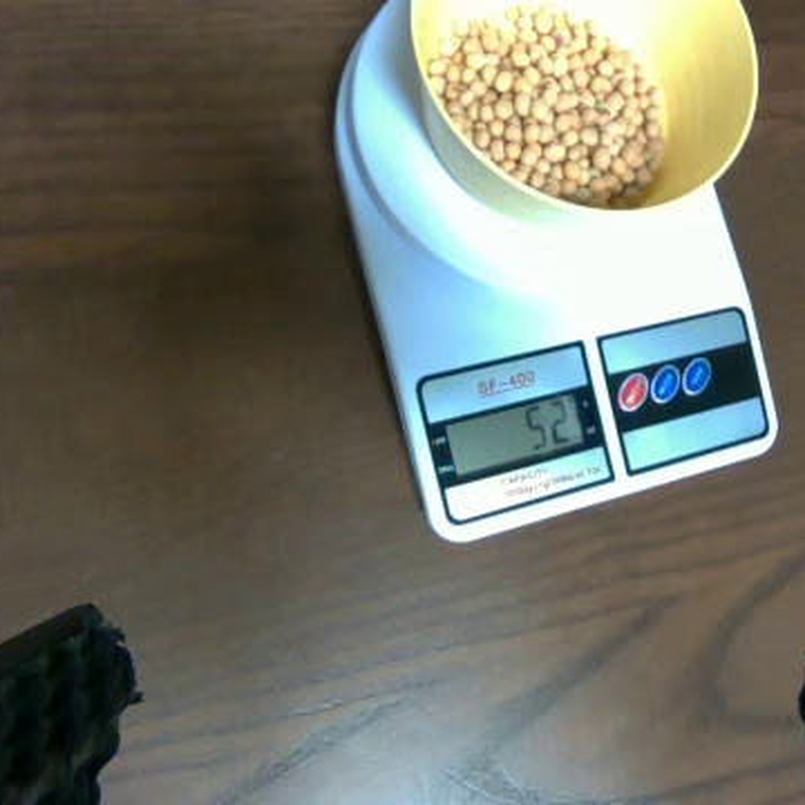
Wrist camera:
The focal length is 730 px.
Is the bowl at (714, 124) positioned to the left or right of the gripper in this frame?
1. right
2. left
1
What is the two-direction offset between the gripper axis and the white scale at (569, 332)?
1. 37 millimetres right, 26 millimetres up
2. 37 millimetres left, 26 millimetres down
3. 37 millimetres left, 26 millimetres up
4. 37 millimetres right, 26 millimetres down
4
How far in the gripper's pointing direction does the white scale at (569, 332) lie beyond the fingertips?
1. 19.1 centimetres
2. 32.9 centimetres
1
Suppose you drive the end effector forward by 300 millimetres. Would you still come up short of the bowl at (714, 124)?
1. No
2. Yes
1
